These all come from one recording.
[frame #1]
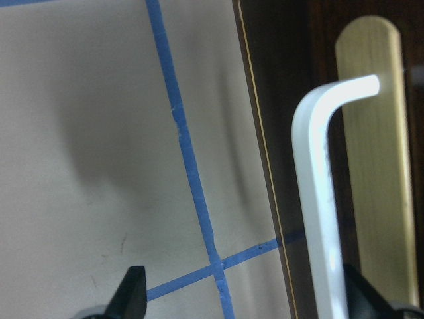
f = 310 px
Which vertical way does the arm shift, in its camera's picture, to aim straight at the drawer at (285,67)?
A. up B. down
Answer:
A. up
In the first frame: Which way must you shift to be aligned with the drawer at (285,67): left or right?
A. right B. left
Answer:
A. right
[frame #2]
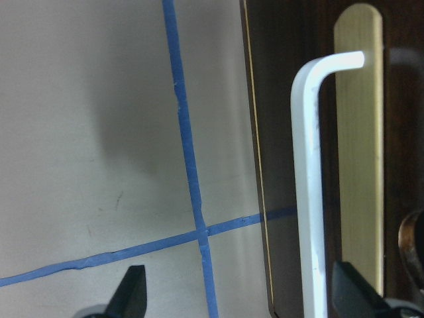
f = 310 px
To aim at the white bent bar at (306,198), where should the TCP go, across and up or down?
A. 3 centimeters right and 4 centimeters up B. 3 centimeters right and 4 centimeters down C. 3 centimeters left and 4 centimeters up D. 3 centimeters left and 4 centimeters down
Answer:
A. 3 centimeters right and 4 centimeters up
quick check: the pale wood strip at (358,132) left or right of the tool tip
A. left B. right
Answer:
B. right
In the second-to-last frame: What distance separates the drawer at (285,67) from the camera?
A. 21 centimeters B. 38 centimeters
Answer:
A. 21 centimeters
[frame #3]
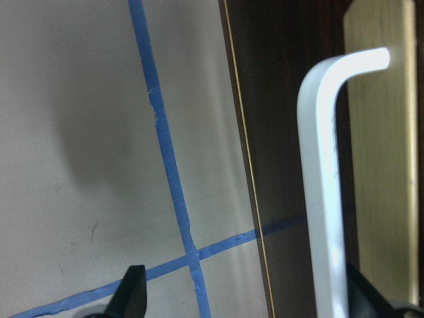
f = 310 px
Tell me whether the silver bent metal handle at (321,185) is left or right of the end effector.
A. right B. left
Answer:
A. right
